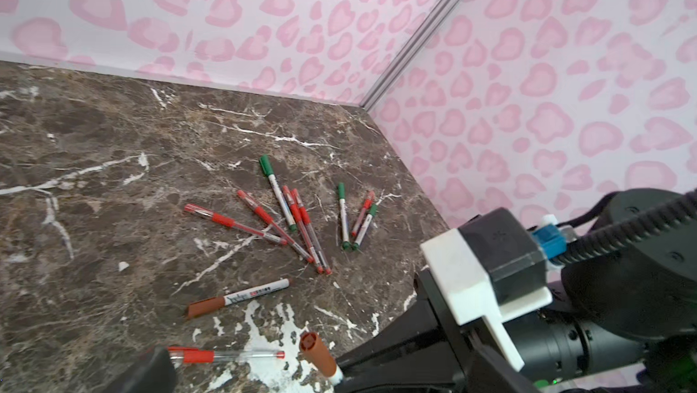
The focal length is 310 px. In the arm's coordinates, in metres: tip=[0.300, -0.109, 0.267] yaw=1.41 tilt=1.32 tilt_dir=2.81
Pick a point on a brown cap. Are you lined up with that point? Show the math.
Brown cap: at (315, 353)
Spot straight below the gripper: below the image
Error right in the image ≈ 0.045 m
Error up in the image ≈ 0.033 m
Image right, in the arm's axes = (cos(yaw), sin(yaw)) = (cos(1.41), sin(1.41)) = (0.160, 0.987)
Image up, in the arm's axes = (-sin(yaw), cos(yaw)) = (-0.987, 0.160)
Move = error right × image right + error up × image up = 0.045 × (0.160, 0.987) + 0.033 × (-0.987, 0.160) = (-0.025, 0.050) m
Target = tip + move = (0.300, -0.109) + (-0.025, 0.050) = (0.275, -0.059) m
Length of the move = √((-0.025)² + 0.050²) = 0.056 m
Lined up (within 0.02 m)? 0.056 ≥ 0.02, so no
